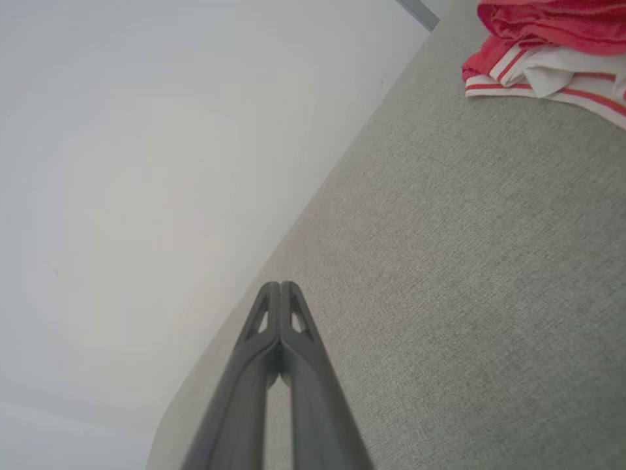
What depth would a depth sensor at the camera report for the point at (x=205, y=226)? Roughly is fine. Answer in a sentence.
I'd estimate 23 inches.
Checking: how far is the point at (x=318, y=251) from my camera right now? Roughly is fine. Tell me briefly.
Depth: 13 inches.
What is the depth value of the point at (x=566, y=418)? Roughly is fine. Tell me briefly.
5 inches or so.
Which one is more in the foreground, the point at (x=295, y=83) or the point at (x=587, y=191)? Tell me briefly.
Going with the point at (x=587, y=191).
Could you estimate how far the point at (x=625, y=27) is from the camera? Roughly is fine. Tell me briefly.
Roughly 6 inches.
